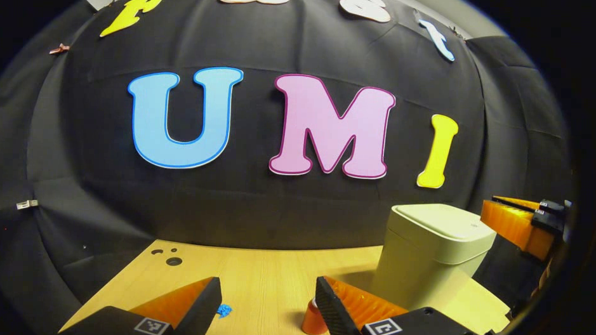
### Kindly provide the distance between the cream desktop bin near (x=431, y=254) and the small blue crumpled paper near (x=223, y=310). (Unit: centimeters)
Straight line: 44.6 centimeters.

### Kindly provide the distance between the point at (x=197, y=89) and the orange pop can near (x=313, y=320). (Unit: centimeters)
Straight line: 67.6 centimeters.

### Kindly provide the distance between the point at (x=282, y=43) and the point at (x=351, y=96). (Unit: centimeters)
Straight line: 27.1 centimeters.

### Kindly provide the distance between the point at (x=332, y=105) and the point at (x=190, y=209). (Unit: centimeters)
Straight line: 54.2 centimeters.

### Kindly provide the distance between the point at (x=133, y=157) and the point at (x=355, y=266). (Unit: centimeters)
Straight line: 80.0 centimeters.

